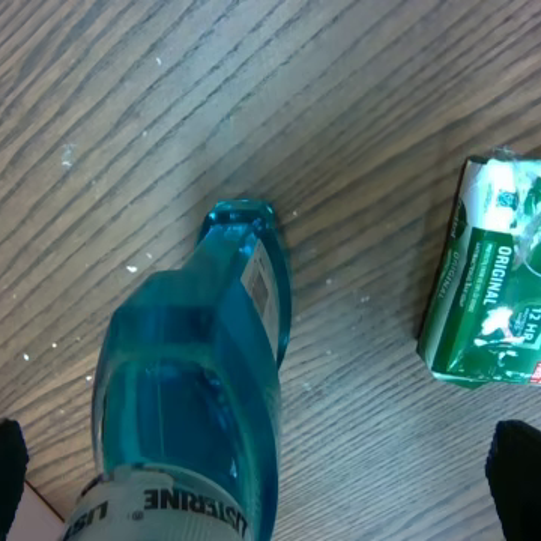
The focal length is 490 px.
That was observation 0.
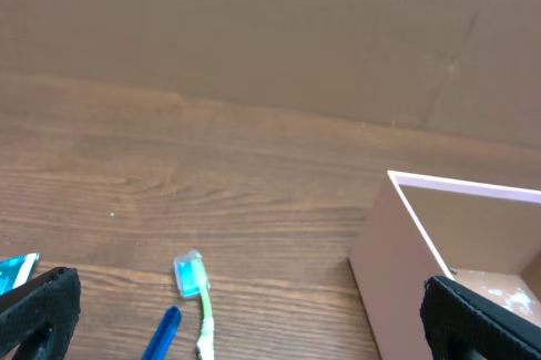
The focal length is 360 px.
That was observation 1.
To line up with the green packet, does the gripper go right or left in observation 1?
Left
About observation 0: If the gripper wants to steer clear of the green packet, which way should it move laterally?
Left
